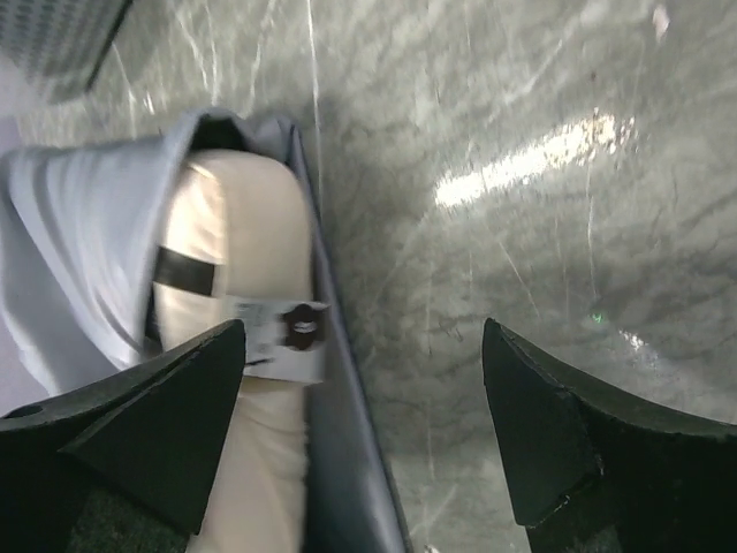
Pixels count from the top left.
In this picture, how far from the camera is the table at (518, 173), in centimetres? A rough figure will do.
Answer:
About 17 centimetres.
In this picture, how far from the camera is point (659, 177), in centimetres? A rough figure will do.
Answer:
About 14 centimetres.
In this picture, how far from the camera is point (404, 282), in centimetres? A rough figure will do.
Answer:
About 22 centimetres.
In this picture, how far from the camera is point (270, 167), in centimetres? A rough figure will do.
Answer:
About 20 centimetres.
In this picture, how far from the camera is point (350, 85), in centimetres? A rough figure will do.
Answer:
About 22 centimetres.
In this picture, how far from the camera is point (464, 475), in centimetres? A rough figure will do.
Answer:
About 22 centimetres.
